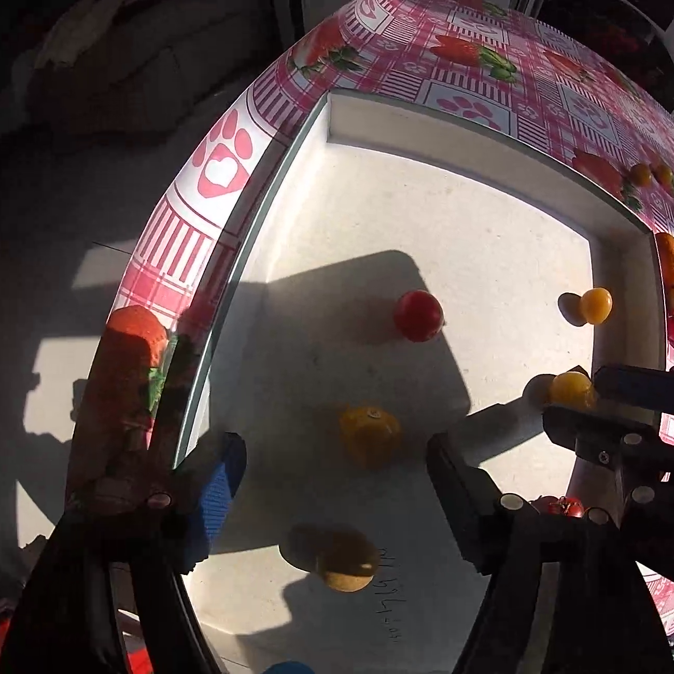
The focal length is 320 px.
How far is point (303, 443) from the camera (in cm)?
13.0
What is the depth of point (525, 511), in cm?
6.2
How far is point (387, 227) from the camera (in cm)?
14.5
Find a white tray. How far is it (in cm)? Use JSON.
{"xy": [436, 139], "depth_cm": 13.7}
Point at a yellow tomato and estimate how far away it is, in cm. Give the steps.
Position in the image: (370, 434)
Edges: (340, 437), (401, 437)
Span in the image = 401 − 340 = 61 px
Real span ≈ 2.3 cm
Depth = focal length × real span / span in the image = 320 × 2.3 / 61 = 12.1 cm
